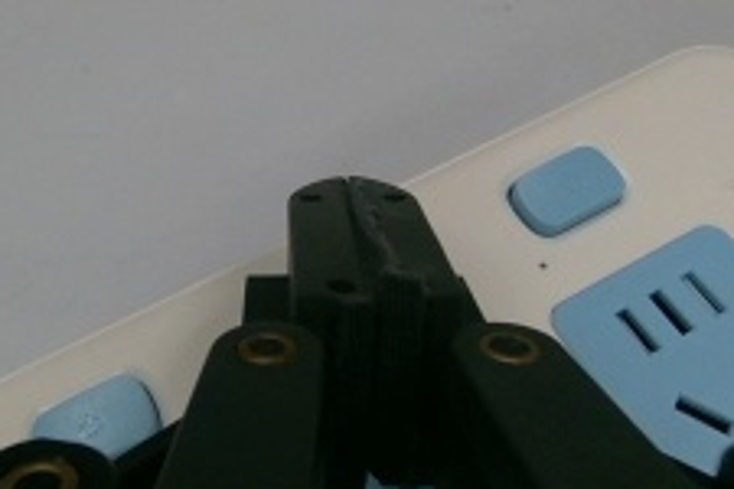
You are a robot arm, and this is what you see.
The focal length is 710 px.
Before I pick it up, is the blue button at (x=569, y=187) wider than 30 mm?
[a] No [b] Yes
a

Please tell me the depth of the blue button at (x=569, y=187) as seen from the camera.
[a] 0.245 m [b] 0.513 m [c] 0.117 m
c

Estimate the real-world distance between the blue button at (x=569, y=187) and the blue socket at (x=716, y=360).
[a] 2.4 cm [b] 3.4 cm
b

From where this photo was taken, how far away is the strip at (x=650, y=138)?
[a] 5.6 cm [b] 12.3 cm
b

